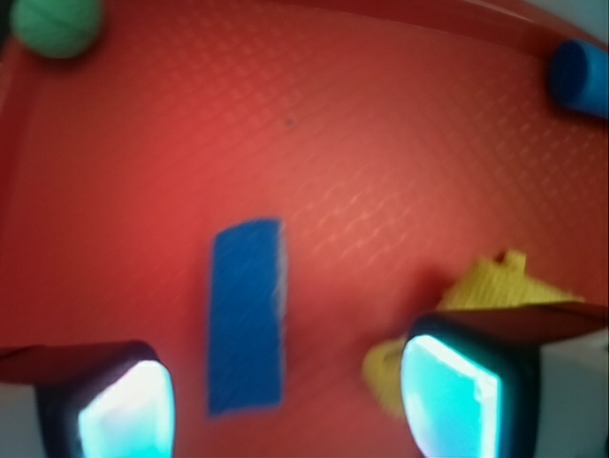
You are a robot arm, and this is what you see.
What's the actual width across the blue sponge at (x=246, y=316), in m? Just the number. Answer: 0.027
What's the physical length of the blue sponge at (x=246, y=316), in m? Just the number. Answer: 0.068
